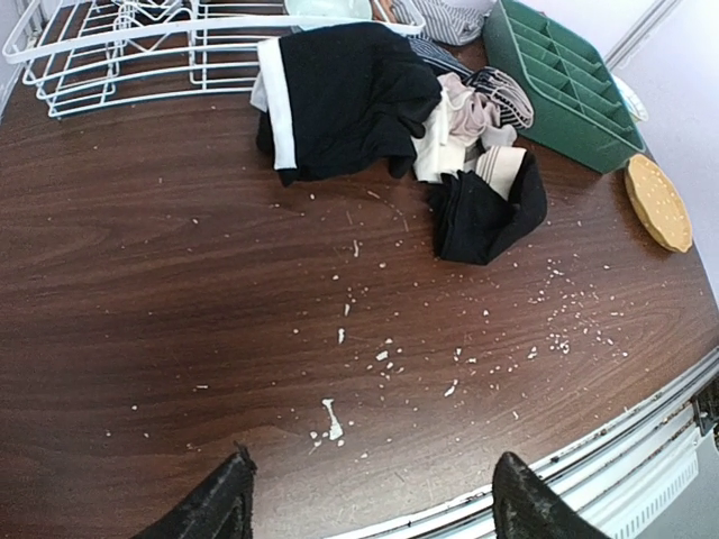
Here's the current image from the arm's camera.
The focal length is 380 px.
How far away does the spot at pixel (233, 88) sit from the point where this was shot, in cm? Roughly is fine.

36 centimeters

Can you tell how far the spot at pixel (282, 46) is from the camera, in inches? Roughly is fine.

10 inches

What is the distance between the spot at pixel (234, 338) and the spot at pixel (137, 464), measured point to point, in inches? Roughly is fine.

5 inches

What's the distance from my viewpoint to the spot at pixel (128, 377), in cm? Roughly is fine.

24 centimeters

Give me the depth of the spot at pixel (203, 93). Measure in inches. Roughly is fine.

14 inches

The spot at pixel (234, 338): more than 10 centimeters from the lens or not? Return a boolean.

true

